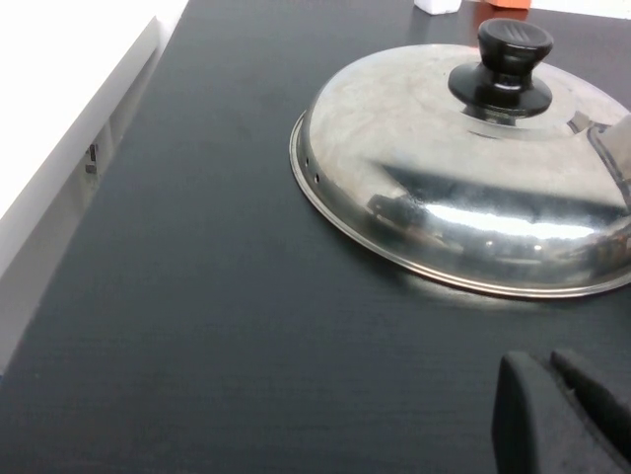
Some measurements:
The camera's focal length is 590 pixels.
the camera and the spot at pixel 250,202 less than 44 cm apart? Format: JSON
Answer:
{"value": true}
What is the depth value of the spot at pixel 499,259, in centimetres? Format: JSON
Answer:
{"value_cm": 28.1}
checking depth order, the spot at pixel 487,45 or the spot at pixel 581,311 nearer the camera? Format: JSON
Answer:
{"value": "spot at pixel 581,311"}
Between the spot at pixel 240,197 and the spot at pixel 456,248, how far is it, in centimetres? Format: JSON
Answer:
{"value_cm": 11.4}
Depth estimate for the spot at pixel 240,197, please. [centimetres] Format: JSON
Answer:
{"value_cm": 31.3}
